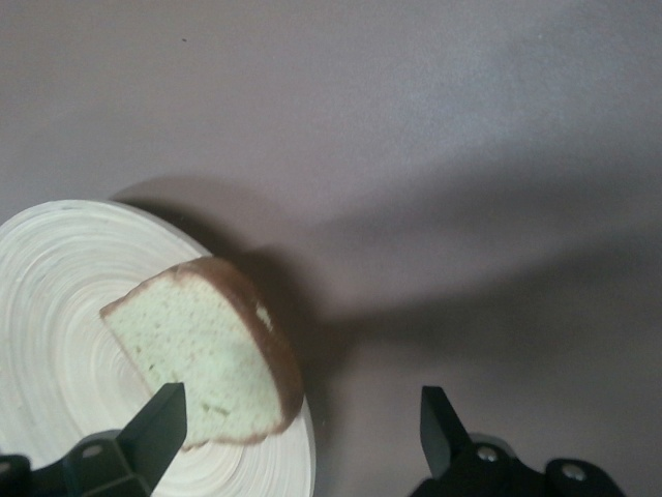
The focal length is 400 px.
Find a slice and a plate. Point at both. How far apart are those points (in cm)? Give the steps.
Slice: at (208, 357), depth ≈ 22.2 cm
Plate: at (52, 312), depth ≈ 31.3 cm
Gap in the image plane ≈ 15.3 cm
Depth gap = 31.3 - 22.2 = 9.1 cm
Straight-line distance = sqrt(gap in the image plane^2 + depth gap^2) = sqrt(15.3^2 + 9.1^2) = 17.8 cm
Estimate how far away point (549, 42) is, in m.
0.180
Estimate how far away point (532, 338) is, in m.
0.210
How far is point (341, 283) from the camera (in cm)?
24.2
